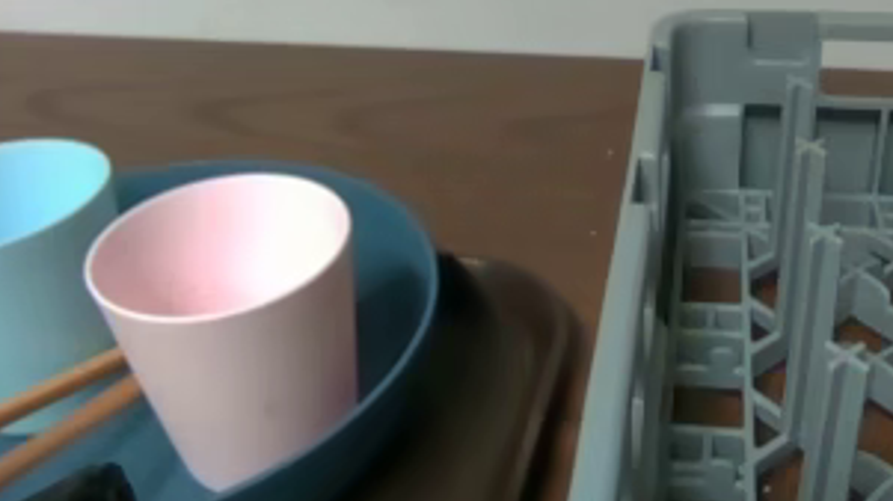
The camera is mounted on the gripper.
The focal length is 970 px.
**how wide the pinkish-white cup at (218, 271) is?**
~6.6 centimetres

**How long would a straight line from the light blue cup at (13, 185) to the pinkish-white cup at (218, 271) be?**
~8.6 centimetres

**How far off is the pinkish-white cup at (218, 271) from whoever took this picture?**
~31.5 centimetres

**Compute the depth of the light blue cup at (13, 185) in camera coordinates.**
~33.3 centimetres

